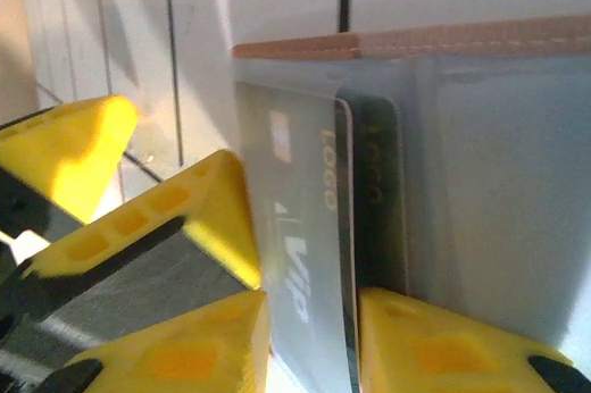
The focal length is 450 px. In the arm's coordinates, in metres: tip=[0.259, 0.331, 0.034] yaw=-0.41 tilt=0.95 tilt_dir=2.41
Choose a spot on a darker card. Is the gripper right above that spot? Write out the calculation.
Darker card: pixel (381, 199)
Going straight down, the gripper lands at: (332, 302)
Error right in the image: about 0.009 m
Error up in the image: about 0.025 m
Image right, in the arm's axes = (cos(yaw), sin(yaw)) = (cos(-0.41), sin(-0.41)) = (0.917, -0.399)
Image up, in the arm's axes = (-sin(yaw), cos(yaw)) = (0.399, 0.917)
Move = error right * image right + error up * image up = 0.009 * (0.917, -0.399) + 0.025 * (0.399, 0.917) = (0.018, 0.019) m
Target = tip + move = (0.259, 0.331) + (0.018, 0.019) = (0.277, 0.350) m
Distance to move = sqrt(0.018^2 + 0.019^2) = 0.026 m
Lined up (within 0.02 m)? 0.026 >= 0.02, so no
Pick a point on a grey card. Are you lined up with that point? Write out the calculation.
Grey card: pixel (300, 244)
Going straight down, the gripper lands at: (332, 302)
Error right in the image: about -0.012 m
Error up in the image: about 0.009 m
Image right, in the arm's axes = (cos(yaw), sin(yaw)) = (cos(-0.41), sin(-0.41)) = (0.917, -0.399)
Image up, in the arm's axes = (-sin(yaw), cos(yaw)) = (0.399, 0.917)
Move = error right * image right + error up * image up = -0.012 * (0.917, -0.399) + 0.009 * (0.399, 0.917) = (-0.007, 0.013) m
Target = tip + move = (0.259, 0.331) + (-0.007, 0.013) = (0.252, 0.344) m
Distance to move = sqrt((-0.007)^2 + 0.013^2) = 0.015 m
Lined up (within 0.02 m)? 0.015 < 0.02, so yes
